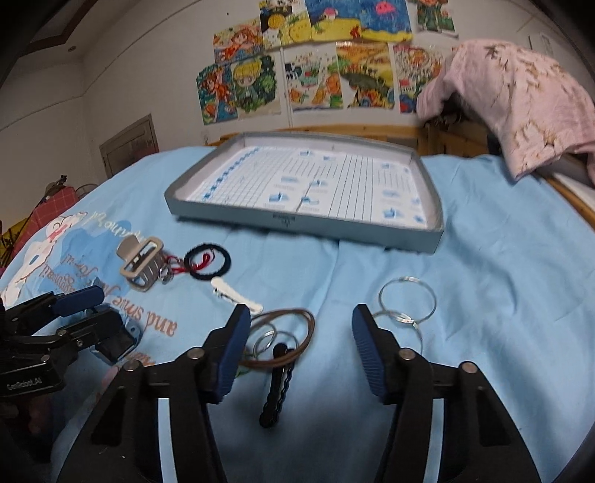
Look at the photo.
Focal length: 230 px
Out of the black barrette at <275, 386> and the lid at <305, 223>, the one further from the camera is the lid.
Out of the surface at <105, 210> and the surface at <270, 100>, the one further from the camera is the surface at <270, 100>.
Out of the surface at <166, 246> and the surface at <107, 188>, the one further from the camera is the surface at <107, 188>.
Out of the surface at <140, 165> and the surface at <124, 120>, the one further from the camera is the surface at <124, 120>.
The z-distance from the camera to the surface at <279, 373> is 12.5cm.
The distance separating the surface at <124, 120> and the surface at <166, 246> is roughly 190.5cm.
